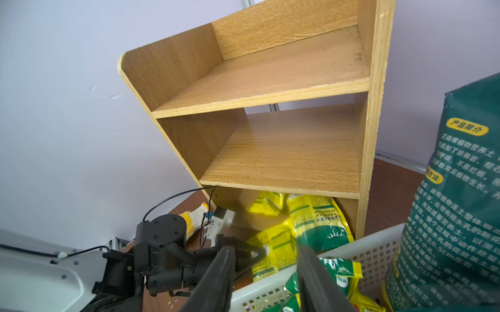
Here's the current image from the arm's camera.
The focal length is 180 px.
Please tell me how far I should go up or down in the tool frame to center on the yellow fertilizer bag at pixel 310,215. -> 19.2 cm down
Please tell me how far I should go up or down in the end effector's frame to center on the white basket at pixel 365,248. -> 14.0 cm down
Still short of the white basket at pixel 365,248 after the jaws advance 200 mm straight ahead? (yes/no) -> no
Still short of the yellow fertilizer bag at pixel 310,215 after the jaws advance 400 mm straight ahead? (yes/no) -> no
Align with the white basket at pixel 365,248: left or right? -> right
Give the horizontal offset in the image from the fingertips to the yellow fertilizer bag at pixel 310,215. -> 12.4 cm to the right
